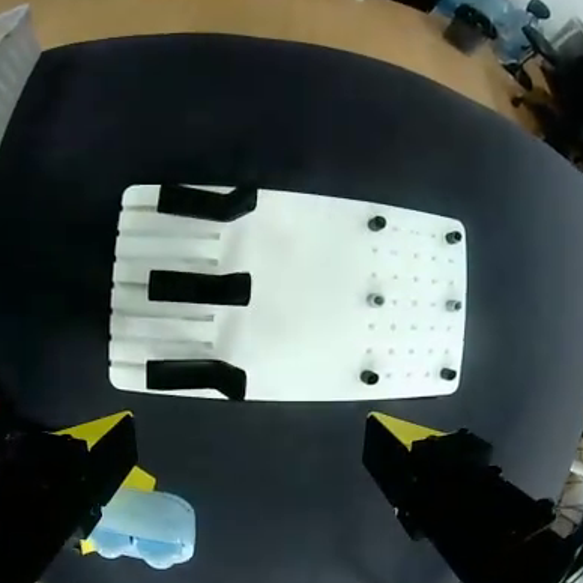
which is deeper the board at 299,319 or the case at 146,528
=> the board
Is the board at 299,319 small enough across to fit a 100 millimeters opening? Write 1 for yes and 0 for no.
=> 0
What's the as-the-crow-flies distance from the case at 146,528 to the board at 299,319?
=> 17 centimeters
